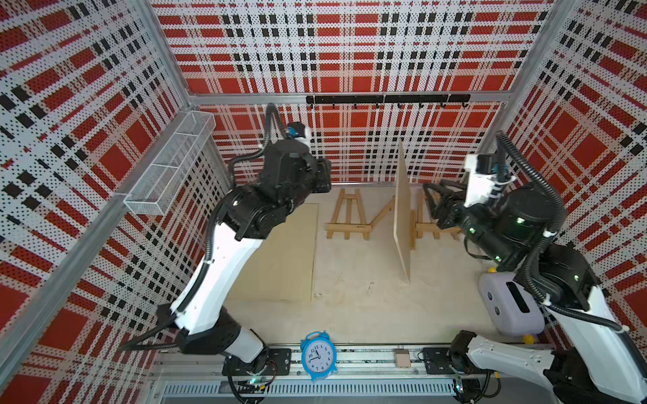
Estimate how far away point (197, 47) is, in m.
0.796
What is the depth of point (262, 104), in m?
0.952
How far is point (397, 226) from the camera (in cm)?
67.6
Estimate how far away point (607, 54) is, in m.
0.609
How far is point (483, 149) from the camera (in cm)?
108.4
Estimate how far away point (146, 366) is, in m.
0.718
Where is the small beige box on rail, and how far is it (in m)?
(403, 360), 0.749 m
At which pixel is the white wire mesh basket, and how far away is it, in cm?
(160, 184), 71.9 cm
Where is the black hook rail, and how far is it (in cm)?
(399, 99), 90.2 cm
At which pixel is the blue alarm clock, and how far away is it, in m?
(319, 357), 0.735 m
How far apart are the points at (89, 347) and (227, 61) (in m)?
0.876
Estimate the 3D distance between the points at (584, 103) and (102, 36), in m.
1.247
